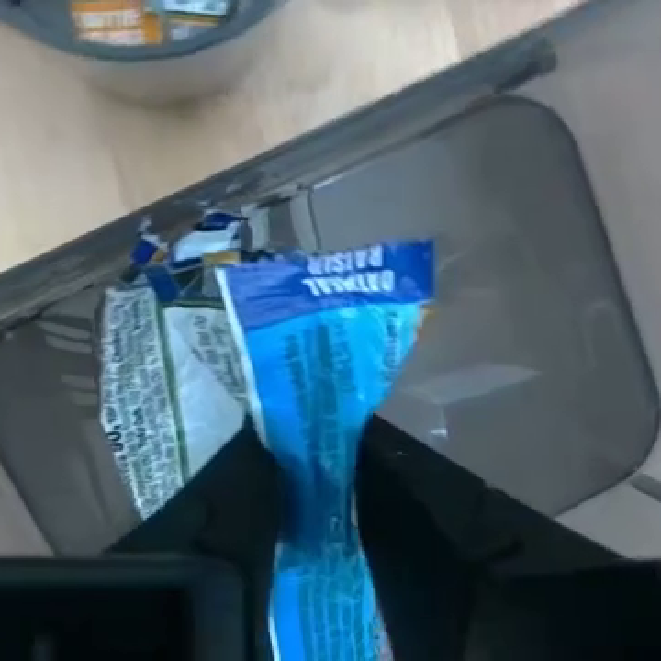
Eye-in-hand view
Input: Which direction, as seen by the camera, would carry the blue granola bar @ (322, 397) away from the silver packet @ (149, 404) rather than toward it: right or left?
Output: Right.
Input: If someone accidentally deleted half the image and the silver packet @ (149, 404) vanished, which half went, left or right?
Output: Left.
